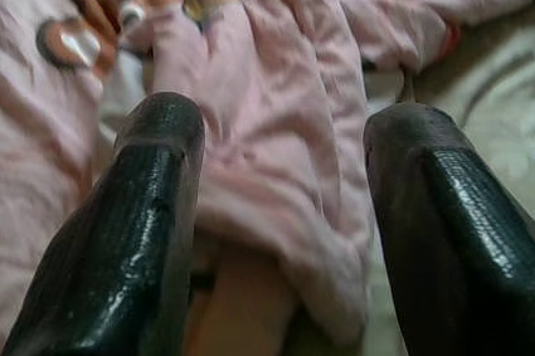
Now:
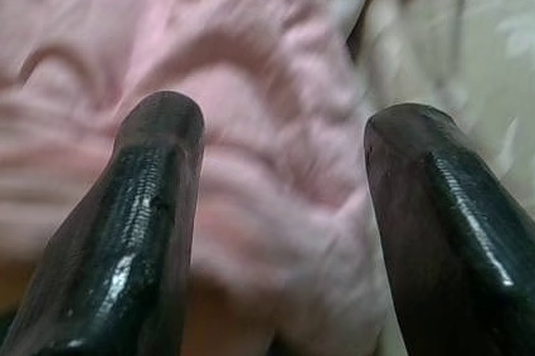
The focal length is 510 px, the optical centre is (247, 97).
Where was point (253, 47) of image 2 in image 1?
[316, 128]
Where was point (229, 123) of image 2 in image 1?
[295, 171]
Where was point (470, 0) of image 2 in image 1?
[471, 121]
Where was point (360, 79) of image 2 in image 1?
hidden
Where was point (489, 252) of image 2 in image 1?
on the gripper
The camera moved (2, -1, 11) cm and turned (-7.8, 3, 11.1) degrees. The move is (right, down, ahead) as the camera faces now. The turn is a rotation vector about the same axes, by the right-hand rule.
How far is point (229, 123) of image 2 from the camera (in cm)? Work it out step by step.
Same point in image 1: (295, 171)
Lens distortion: small
Corrected for the turn = (295, 171) rotated by (7.8, -3, -11.1) degrees = (274, 93)
Parallax in x = 274 - 229 = 45 px
Pixels from centre = 274 - 247 = 27 px
Depth = (focal length × move right - pixels from centre × move ahead) / parallax = (510 × 2 - 27 × 11) / 45 = (1020 - 297) / 45 = 723 / 45 = 16.1 cm
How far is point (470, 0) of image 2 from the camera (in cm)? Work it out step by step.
Same point in image 1: (471, 121)
Lens distortion: small
Corrected for the turn = (471, 121) rotated by (7.8, -3, -11.1) degrees = (435, 11)
Parallax in x = 435 - 470 = -35 px
Pixels from centre = 435 - 247 = 188 px
Depth = (focal length × move right - pixels from centre × move ahead) / parallax = (510 × 2 - 188 × 11) / (-35) = (1020 - 2068) / (-35) = -1048 / (-35) = 29.9 cm
